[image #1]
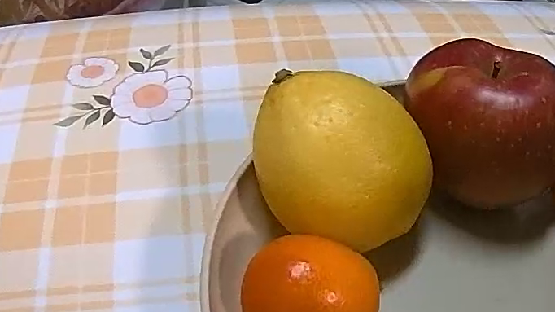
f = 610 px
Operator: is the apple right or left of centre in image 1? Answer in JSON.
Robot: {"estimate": "right"}
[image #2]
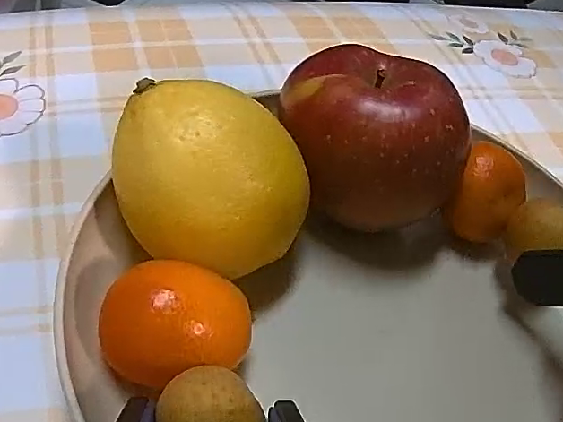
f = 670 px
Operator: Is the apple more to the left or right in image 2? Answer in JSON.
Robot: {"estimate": "right"}
